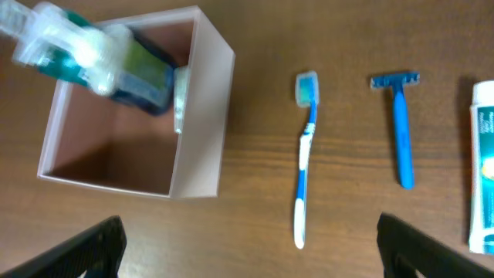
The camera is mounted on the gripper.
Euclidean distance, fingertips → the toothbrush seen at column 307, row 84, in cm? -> 22.1
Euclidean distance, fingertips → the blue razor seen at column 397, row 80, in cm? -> 23.8
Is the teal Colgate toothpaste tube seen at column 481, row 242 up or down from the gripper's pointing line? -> down
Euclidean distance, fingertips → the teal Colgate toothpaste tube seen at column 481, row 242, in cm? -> 23.3
